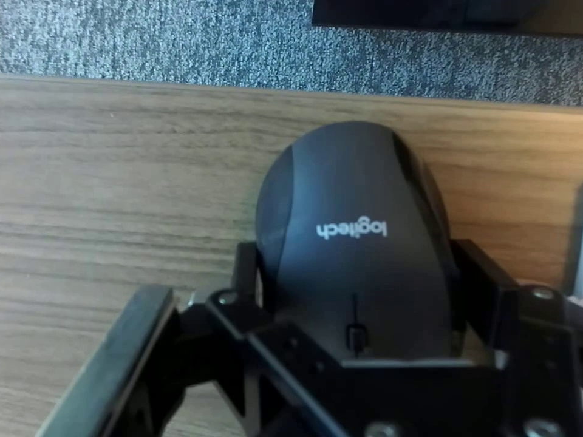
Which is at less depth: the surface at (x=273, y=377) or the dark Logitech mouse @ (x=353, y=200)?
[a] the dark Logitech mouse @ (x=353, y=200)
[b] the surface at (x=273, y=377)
[b] the surface at (x=273, y=377)
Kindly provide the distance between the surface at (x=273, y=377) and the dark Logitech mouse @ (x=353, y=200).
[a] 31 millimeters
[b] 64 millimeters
[b] 64 millimeters
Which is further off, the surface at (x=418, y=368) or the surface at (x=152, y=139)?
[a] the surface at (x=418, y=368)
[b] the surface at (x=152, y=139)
[b] the surface at (x=152, y=139)
